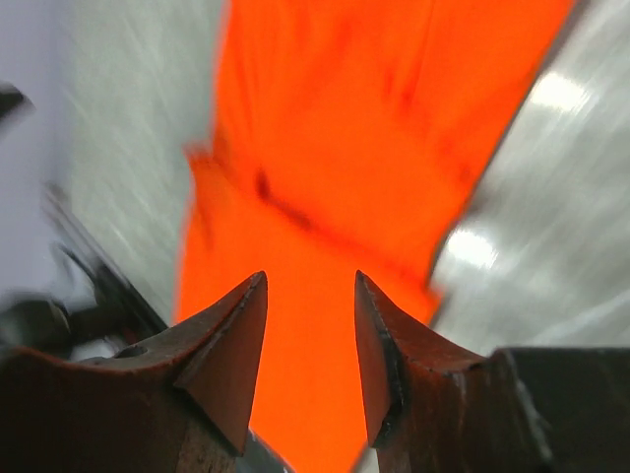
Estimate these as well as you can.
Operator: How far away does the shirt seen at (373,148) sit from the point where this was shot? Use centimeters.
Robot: ~23.4cm
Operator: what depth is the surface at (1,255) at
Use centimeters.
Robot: ~65.0cm
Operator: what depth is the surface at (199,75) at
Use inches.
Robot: ~13.7in
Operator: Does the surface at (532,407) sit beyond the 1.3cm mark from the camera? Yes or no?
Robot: yes
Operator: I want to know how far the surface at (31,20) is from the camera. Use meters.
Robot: ~0.519m
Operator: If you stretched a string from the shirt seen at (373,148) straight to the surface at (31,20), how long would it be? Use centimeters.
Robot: ~56.5cm
